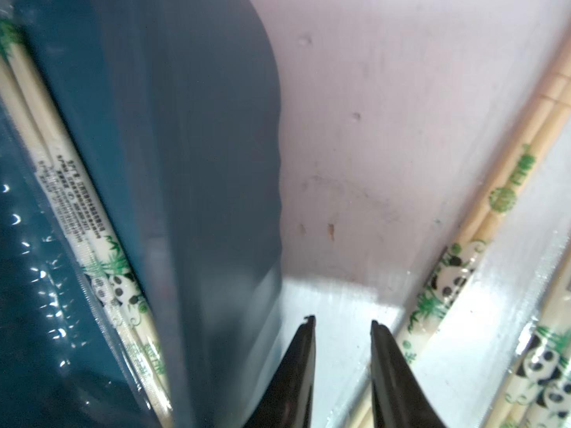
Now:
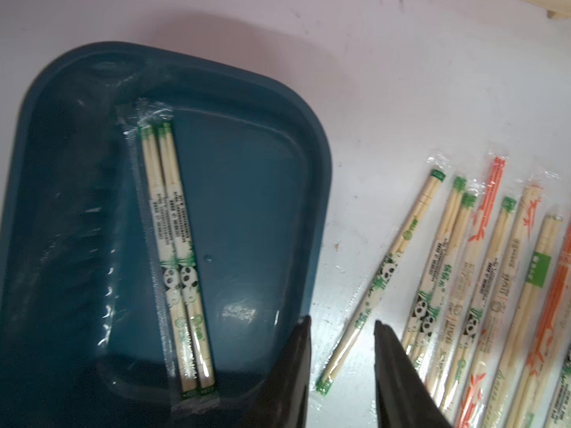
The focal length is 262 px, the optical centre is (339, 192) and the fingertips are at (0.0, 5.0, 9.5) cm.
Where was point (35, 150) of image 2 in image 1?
out of view
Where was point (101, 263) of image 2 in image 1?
[13, 269]
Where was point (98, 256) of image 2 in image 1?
[3, 261]
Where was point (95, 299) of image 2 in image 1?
[28, 313]
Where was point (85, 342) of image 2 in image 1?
[36, 363]
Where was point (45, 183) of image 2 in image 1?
out of view
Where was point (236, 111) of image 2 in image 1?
out of view
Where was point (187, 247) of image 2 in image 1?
[106, 245]
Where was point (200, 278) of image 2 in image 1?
[143, 290]
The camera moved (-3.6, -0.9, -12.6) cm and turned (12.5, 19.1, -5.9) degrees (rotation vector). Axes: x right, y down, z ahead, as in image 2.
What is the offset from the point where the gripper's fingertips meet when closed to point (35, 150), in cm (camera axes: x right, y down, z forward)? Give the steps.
Same point in image 1: out of view, so can't triangulate
Depth by eye: about 13.9 cm
Right of the camera = (x - centre x) * depth / focal length = (35 - 339) * 13.9 / 262 = -16.1 cm
Down from the camera = (y - centre y) * depth / focal length = (150 - 192) * 13.9 / 262 = -2.2 cm
From the fingertips = (right, down, depth) - fingertips = (-16.1, -2.2, 13.9) - (0.0, 5.0, 9.5) = (-16.1, -7.2, 4.4) cm
If I closed now, would that point be between the fingertips? no
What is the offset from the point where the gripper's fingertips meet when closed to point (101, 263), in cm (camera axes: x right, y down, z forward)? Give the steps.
Same point in image 1: (13, 269)
Lens distortion: small
With the camera's turn undone = (13, 269) rotated by (-12.5, -19.1, 5.9) degrees = (-519, 367)
Parallax in x = -519 - 101 = -620 px
Pixels from centre = -519 - 339 = -858 px
Depth = (focal length * move right - pixels from centre * move ahead) / parallax = (262 * (-3.6) - (-858) * (-12.6)) / (-620) = (-943.2 - 10810.8) / (-620) = -11754 / (-620) = 19.0 cm
Right of the camera: about -17.3 cm
Down from the camera: about 4.9 cm
From the fingertips = (right, down, depth) - fingertips = (-17.3, 4.9, 19.0) - (0.0, 5.0, 9.5) = (-17.3, -0.1, 9.5) cm
If I closed now, would that point be between the fingertips? no
